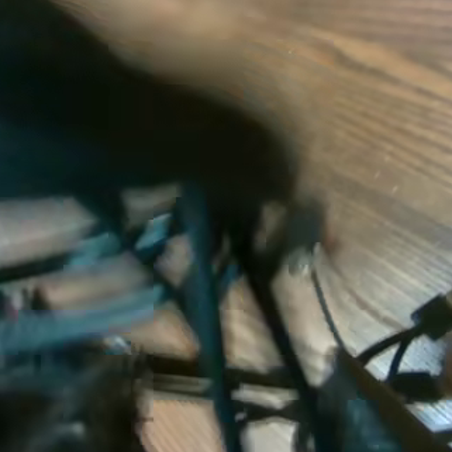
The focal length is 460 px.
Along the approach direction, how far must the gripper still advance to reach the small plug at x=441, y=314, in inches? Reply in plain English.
Along the tool axis, the small plug at x=441, y=314 sits beyond the tool tip by 4.4 in.
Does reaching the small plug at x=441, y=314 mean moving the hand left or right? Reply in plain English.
Relative to the gripper, the small plug at x=441, y=314 is on the right.
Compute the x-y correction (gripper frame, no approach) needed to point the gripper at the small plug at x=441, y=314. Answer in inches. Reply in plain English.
The in-plane displacement from the gripper axis to the small plug at x=441, y=314 amounts to 3.9 in to the right and 2.9 in down.
